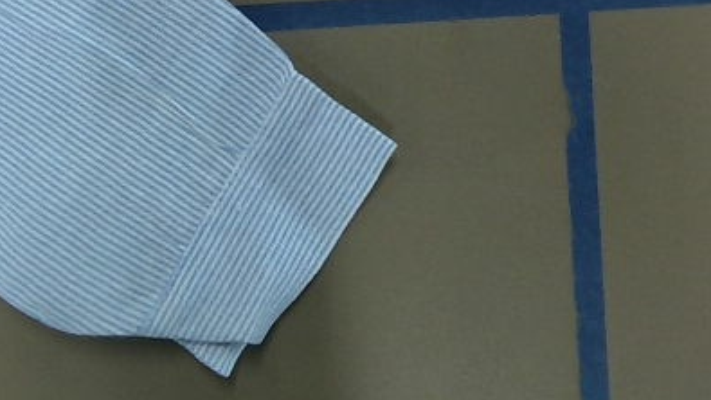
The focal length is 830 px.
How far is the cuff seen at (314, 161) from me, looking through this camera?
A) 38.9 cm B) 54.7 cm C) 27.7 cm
C)
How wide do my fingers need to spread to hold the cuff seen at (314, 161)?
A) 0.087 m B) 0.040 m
B)
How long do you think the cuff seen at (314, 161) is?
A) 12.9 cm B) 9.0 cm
B)
